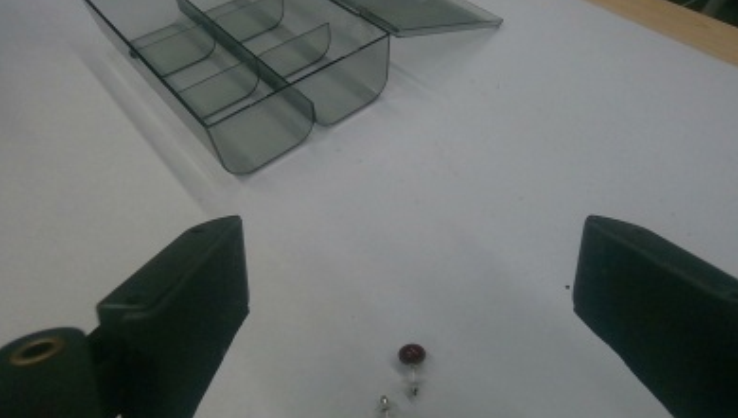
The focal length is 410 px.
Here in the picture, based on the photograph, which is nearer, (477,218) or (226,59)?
(477,218)

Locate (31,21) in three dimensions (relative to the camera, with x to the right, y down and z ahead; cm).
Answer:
(-28.0, -15.6, 33.8)

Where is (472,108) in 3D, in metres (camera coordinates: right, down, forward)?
(0.069, -0.067, 0.274)

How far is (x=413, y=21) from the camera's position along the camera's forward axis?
0.331 meters

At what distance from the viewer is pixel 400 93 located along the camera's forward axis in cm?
28.2

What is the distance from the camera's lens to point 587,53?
1.015 feet

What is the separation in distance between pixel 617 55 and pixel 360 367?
296mm

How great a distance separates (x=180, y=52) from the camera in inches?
11.60

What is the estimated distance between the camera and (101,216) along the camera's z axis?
0.222 m

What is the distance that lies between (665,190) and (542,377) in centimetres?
13.9

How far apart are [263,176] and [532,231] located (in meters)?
0.152

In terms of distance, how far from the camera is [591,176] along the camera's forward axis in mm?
239

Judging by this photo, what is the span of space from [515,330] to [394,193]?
0.093 meters

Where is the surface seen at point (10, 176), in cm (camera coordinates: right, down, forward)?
(-21.0, -1.9, 23.8)

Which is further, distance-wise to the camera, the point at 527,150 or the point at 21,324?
the point at 527,150

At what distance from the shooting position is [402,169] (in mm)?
242

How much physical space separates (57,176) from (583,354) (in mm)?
294

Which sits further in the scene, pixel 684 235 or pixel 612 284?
pixel 684 235

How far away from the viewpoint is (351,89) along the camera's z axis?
25.3cm

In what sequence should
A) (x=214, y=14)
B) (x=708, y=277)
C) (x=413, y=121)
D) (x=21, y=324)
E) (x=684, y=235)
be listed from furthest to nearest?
(x=214, y=14)
(x=413, y=121)
(x=684, y=235)
(x=21, y=324)
(x=708, y=277)

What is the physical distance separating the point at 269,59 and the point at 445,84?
0.397ft

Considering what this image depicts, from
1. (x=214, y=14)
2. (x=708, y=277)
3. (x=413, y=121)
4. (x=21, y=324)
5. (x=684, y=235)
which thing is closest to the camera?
(x=708, y=277)

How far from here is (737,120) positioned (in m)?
0.267
